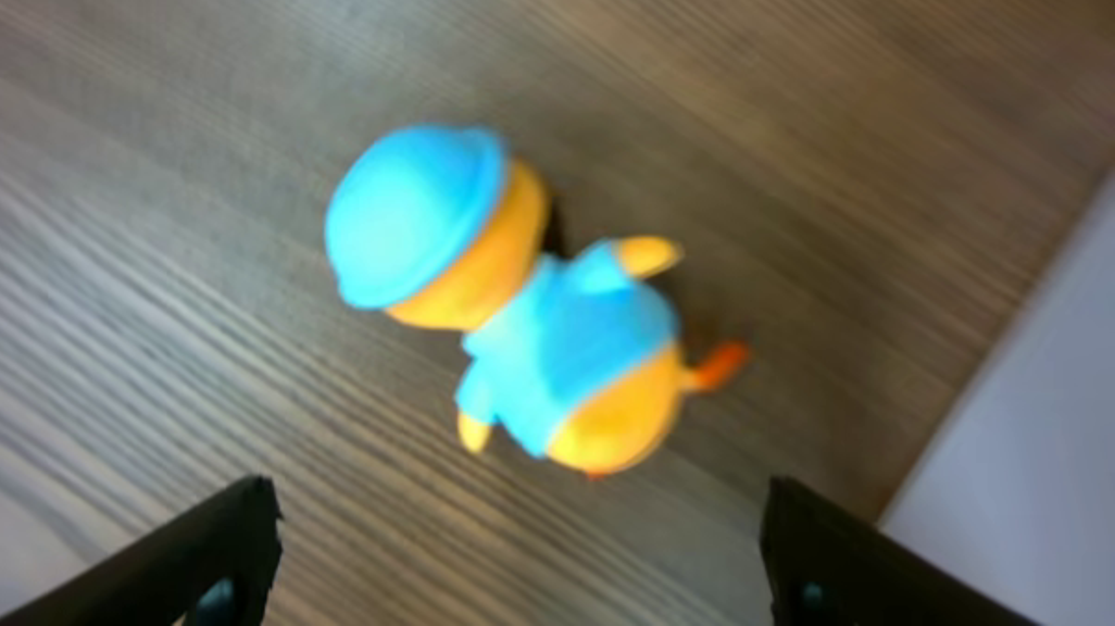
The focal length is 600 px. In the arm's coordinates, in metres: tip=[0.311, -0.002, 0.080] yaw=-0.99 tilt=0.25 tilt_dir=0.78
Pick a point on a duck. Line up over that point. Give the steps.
Duck: at (578, 378)
Where the gripper would land: (529, 393)
Offset right in the picture ≈ 0.011 m
Offset up in the picture ≈ 0.005 m
Picture right, in the arm's axes = (cos(yaw), sin(yaw)) = (cos(-0.99), sin(-0.99)) = (0.549, -0.836)
Picture up, in the arm's axes = (-sin(yaw), cos(yaw)) = (0.836, 0.549)
Move = offset right × picture right + offset up × picture up = 0.011 × (0.549, -0.836) + 0.005 × (0.836, 0.549) = (0.010, -0.006) m
New position = tip + move = (0.311, -0.002) + (0.010, -0.006) = (0.321, -0.008) m
Distance to move = √(0.010² + (-0.006)²) = 0.012 m
Lined up to begin with (within 0.02 m)? 0.012 < 0.02, so yes
